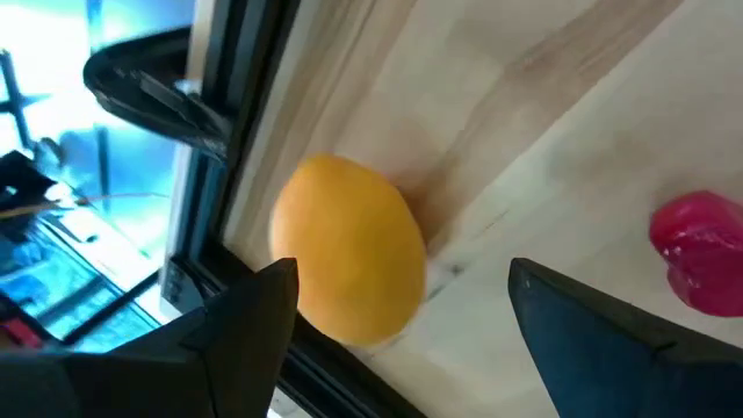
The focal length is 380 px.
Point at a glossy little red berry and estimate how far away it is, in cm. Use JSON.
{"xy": [702, 267], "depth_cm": 9.1}
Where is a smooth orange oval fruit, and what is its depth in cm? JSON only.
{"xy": [350, 249], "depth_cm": 12.9}
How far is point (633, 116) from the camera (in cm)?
9.8
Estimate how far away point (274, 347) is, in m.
0.087
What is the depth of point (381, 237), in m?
0.131
